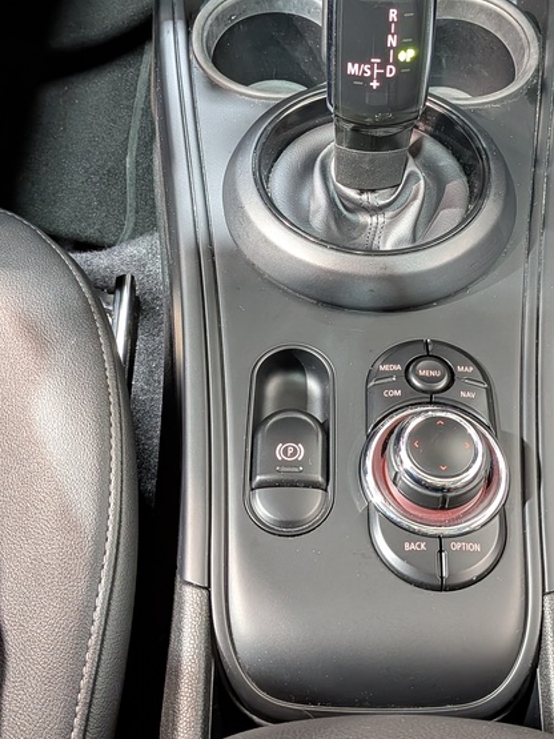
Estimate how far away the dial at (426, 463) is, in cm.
35.6
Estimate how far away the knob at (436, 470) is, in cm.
35.6
